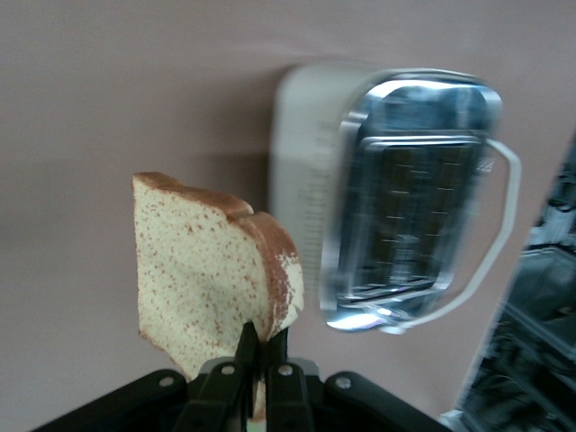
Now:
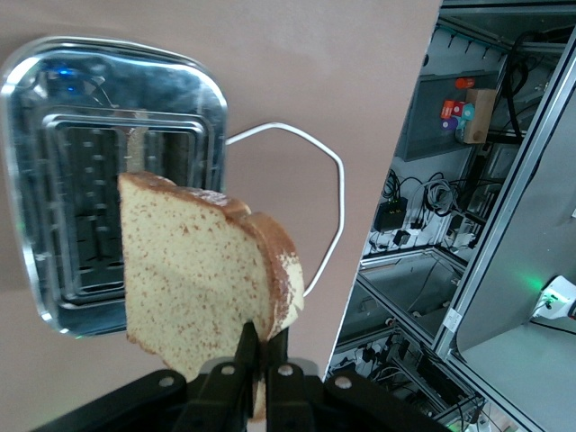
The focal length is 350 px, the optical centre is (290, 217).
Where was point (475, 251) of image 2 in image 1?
out of view
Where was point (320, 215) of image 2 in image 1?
[487, 216]
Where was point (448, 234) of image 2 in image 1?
[571, 232]
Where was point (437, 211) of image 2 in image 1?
[560, 207]
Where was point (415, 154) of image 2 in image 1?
hidden
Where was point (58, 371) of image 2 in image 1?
hidden
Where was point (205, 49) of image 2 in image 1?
[409, 63]
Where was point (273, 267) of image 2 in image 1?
moved
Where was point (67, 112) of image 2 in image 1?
[388, 135]
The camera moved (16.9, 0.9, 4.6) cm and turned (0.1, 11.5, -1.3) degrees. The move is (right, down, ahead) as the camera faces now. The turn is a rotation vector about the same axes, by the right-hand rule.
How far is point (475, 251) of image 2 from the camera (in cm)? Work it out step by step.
In image 1: out of view, so can't triangulate
Depth: about 113.9 cm
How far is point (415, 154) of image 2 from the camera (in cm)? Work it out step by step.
In image 1: hidden, so can't triangulate
Depth: about 163.4 cm
